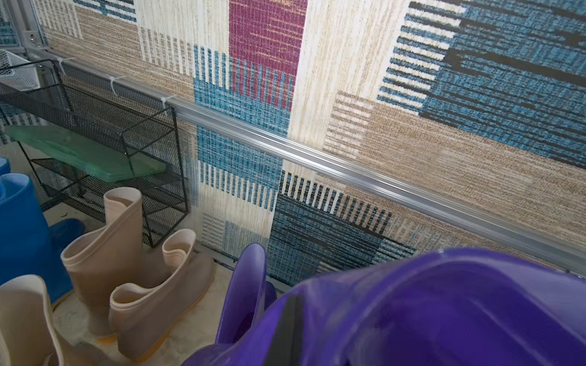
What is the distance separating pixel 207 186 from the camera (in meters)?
0.655

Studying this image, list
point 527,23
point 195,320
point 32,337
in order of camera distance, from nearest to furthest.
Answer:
point 527,23 → point 32,337 → point 195,320

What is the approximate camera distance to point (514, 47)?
301 mm

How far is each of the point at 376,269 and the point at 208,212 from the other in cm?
65.8

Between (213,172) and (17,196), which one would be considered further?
(213,172)

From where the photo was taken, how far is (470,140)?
37.7 cm

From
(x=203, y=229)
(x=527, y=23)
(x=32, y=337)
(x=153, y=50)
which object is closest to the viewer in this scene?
(x=527, y=23)

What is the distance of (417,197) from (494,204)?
0.411ft

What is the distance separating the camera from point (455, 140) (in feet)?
1.259

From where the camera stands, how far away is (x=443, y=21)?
314mm

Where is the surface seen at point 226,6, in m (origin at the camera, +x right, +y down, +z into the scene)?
(-0.110, -0.275, 0.409)

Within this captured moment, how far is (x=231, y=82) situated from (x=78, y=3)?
0.357 m

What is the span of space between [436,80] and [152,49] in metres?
0.532

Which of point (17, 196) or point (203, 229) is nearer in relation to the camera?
point (17, 196)

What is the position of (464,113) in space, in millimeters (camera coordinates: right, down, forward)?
(260, -99, 360)

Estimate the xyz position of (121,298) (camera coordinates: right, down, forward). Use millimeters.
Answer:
(-238, 148, 370)

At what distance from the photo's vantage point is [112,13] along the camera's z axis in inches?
19.66

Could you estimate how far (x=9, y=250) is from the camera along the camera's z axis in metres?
0.439

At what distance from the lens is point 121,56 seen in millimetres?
546

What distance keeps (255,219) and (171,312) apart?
253mm

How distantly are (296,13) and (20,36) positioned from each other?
65.8 centimetres

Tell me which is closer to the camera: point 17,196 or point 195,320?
point 17,196

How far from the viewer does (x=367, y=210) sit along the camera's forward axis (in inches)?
20.46
